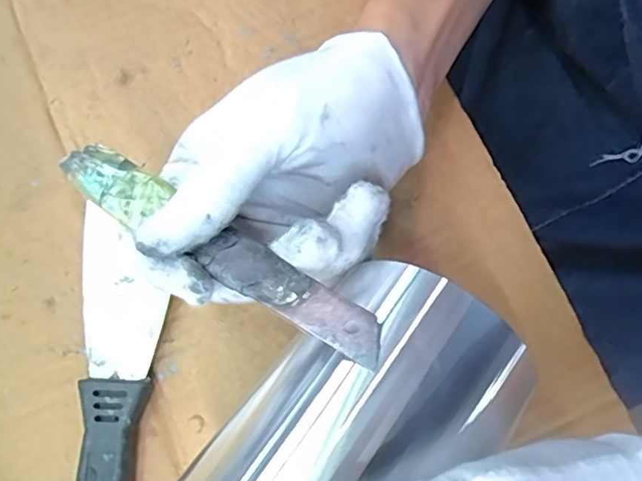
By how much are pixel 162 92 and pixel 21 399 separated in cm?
17.2

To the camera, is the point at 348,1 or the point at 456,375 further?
the point at 348,1

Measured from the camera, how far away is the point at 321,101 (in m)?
0.21

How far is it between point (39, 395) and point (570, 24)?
32.0 cm

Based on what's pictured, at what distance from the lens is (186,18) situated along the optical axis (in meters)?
0.33

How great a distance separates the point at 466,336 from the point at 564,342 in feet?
0.32

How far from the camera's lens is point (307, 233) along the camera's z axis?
0.652ft

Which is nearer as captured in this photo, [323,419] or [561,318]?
[323,419]

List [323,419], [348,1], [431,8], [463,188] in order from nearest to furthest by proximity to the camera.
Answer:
[323,419], [431,8], [463,188], [348,1]

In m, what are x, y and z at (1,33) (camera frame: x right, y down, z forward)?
(-0.180, -0.116, 0.332)

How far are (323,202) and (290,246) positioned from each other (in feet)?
0.16

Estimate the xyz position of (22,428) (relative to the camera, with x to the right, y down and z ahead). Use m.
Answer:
(-0.141, 0.089, 0.266)

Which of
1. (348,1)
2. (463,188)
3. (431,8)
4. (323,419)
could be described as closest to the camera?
(323,419)

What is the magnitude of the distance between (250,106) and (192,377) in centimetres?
13.1

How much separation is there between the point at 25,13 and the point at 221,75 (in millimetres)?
122

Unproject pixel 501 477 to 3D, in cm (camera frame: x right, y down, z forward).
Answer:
(4.4, 5.8, 13.6)

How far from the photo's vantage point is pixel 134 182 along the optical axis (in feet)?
0.72

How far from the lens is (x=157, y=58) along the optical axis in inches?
12.66

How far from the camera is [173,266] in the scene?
0.19 metres

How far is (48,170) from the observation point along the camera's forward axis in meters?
0.31

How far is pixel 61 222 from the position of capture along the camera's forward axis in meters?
0.30

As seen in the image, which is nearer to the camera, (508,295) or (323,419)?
(323,419)

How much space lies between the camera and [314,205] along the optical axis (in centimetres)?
24.6
